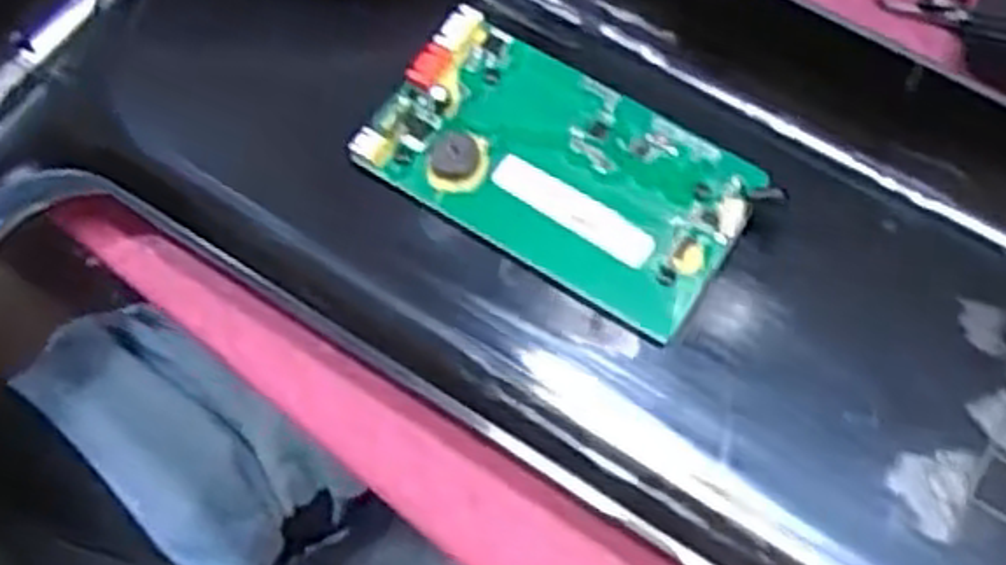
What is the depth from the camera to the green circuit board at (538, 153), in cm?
33.9
